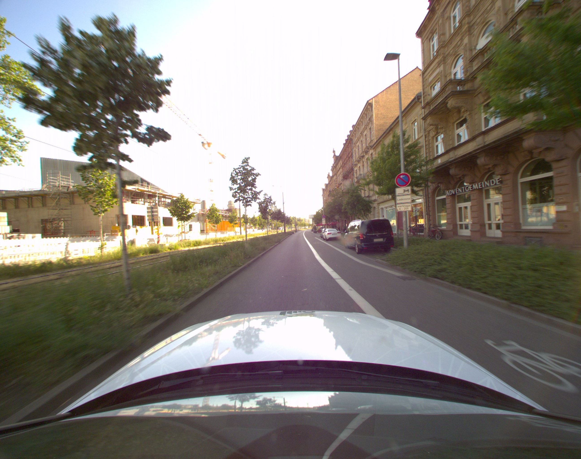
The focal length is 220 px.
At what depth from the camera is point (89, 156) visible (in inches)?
174

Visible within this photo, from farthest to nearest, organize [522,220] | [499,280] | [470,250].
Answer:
[522,220]
[470,250]
[499,280]

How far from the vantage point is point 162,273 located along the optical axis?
16.5 ft

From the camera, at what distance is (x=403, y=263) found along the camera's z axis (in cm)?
749

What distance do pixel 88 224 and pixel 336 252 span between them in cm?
4920

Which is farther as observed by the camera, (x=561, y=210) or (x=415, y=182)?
(x=415, y=182)

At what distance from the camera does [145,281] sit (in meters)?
4.65

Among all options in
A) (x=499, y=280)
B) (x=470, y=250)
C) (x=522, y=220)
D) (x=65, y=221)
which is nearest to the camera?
(x=499, y=280)

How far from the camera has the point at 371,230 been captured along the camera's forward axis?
11633 millimetres

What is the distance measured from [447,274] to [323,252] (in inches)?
304

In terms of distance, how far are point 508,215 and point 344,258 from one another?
354 inches

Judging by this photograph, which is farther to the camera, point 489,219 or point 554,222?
point 489,219

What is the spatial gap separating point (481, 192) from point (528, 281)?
1186cm

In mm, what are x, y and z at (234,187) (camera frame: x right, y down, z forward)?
(-4054, -2753, 14761)

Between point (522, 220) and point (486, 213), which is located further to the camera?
point (486, 213)

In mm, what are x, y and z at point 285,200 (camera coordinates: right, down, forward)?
(-2083, -6162, 49256)

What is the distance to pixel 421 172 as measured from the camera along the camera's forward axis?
1284cm

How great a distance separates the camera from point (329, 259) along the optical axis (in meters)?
10.2

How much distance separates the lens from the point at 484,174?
12.9 metres

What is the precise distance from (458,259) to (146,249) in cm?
1920

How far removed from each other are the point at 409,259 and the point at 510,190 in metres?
8.64

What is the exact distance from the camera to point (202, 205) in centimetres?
6628

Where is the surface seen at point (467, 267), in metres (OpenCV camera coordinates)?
(4.21, 0.96, 5.31)
